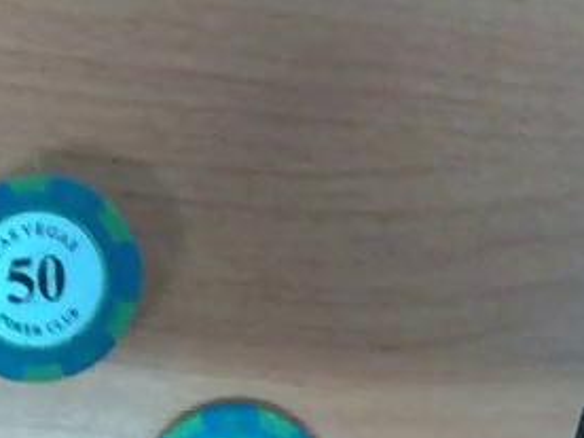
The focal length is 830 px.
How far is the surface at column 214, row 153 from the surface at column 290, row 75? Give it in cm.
~2.3 centimeters
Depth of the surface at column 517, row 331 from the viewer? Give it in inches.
~7.0 inches
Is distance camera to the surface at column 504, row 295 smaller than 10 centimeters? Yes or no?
No
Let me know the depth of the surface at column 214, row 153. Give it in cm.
~17.4 centimeters
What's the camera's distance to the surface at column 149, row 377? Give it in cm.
~17.1 centimeters
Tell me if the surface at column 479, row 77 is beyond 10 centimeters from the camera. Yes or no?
Yes
